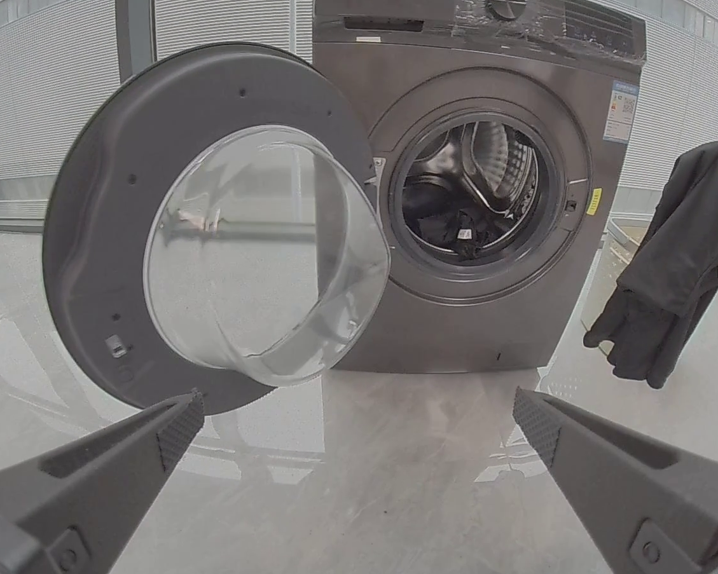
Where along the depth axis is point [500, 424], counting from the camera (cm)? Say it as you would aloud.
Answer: seventy centimetres
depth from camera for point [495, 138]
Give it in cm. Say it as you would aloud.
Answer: seventy-seven centimetres
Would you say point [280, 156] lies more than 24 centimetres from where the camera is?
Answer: yes
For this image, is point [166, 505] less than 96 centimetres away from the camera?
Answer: yes
